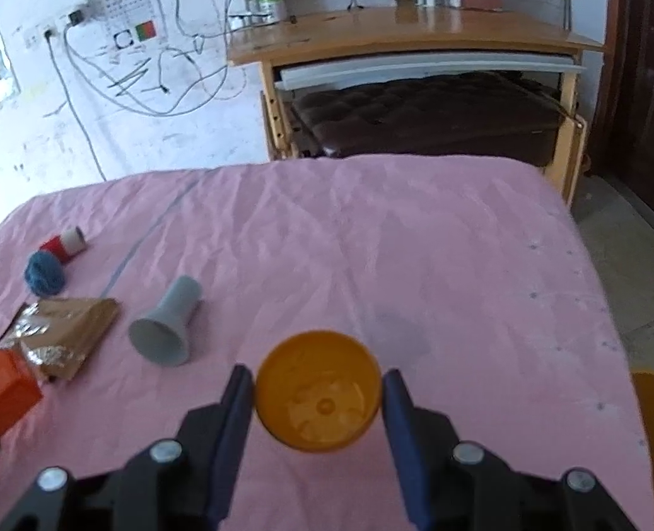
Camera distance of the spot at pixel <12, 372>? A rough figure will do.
6 in.
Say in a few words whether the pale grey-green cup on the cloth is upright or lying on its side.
Lying on its side
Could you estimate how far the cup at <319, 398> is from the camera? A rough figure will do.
5 in.
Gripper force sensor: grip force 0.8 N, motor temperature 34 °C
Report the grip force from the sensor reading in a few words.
0.8 N
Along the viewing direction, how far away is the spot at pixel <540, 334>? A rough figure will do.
7 in.
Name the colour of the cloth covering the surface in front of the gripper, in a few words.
Light pink
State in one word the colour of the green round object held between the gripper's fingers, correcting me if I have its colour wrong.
Orange
